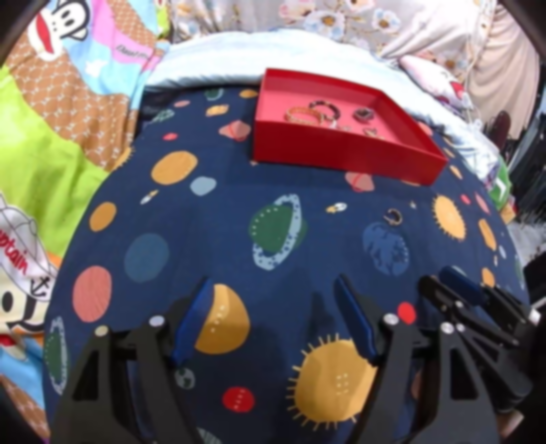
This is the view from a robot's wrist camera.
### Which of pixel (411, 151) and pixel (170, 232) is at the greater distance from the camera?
pixel (411, 151)

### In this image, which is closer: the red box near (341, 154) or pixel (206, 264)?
pixel (206, 264)

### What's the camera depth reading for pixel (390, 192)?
approximately 21.1cm

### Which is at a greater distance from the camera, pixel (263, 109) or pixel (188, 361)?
pixel (263, 109)

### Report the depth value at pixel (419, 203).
approximately 20.7cm

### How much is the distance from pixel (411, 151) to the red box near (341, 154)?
approximately 8.4cm

